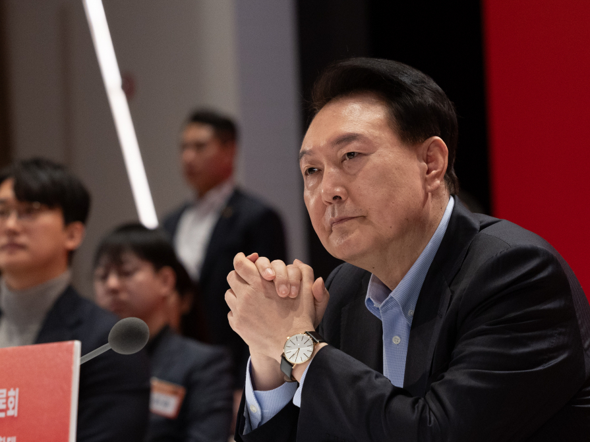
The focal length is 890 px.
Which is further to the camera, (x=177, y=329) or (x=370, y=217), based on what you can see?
(x=177, y=329)

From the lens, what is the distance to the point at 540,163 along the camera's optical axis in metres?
2.11

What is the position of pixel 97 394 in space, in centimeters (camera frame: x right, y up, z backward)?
(-49, -43, -224)

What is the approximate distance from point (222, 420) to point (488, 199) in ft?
6.82

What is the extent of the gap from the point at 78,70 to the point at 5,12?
0.86 meters

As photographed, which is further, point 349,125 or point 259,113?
point 259,113

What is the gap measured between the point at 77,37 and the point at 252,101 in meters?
1.51

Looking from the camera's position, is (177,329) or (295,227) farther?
(295,227)

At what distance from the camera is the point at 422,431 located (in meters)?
1.33

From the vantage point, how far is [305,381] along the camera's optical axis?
4.72 ft

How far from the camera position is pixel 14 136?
239 inches

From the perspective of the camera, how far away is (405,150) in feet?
5.06

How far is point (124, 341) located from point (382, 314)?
0.47m

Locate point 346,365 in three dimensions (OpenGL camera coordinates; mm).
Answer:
(81, -228, -1416)

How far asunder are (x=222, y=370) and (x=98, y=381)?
785mm

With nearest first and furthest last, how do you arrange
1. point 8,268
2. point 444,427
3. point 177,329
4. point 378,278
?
point 444,427
point 378,278
point 8,268
point 177,329

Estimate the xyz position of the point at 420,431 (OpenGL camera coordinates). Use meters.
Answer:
(0.18, -0.31, -1.33)

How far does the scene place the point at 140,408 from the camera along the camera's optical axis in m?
2.30

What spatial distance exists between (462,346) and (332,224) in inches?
12.3

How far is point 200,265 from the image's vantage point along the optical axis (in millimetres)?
4218

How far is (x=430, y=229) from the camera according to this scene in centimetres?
160

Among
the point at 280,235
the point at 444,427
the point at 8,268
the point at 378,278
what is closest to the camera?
the point at 444,427

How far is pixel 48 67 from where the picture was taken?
584cm
